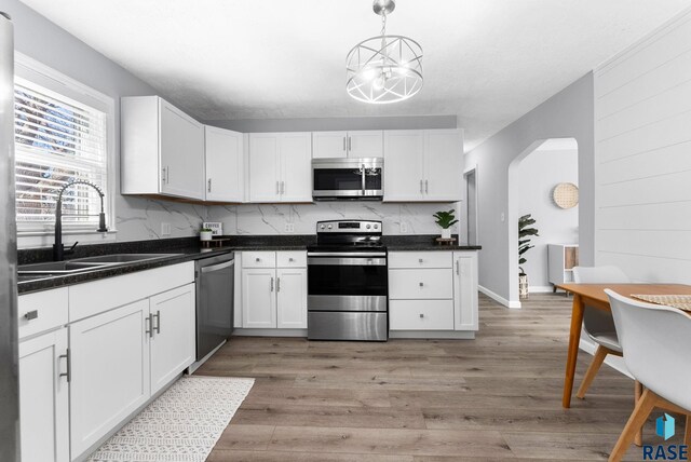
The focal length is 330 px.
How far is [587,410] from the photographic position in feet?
6.52

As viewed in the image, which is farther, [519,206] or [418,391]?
[519,206]

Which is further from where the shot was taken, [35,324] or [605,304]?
[605,304]

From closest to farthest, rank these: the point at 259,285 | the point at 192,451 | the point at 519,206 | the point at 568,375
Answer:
the point at 192,451
the point at 568,375
the point at 259,285
the point at 519,206

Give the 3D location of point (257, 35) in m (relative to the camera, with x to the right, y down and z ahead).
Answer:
(-0.61, -1.36, 2.25)

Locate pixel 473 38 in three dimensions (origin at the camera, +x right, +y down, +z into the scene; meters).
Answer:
(0.90, -1.36, 2.29)

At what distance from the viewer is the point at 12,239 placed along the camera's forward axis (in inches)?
35.6

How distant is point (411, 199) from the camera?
353cm

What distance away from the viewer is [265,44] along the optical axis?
2369 mm

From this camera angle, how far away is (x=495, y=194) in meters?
4.80

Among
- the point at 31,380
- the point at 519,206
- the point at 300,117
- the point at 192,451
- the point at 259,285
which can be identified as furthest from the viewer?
the point at 519,206

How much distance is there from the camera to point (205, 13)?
2025 mm

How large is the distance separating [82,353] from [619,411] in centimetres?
293

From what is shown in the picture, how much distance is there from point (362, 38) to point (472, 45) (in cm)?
82

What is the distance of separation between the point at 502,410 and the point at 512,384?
15.5 inches

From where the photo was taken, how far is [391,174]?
11.6 feet

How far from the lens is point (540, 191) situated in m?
5.45

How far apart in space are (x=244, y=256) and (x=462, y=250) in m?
2.16

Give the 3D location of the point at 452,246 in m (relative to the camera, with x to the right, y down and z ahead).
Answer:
(1.05, 0.15, 3.18)

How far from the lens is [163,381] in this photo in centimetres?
210

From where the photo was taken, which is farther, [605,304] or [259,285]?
[259,285]

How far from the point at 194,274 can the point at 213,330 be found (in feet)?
1.96

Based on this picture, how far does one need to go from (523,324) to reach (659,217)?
6.13 ft
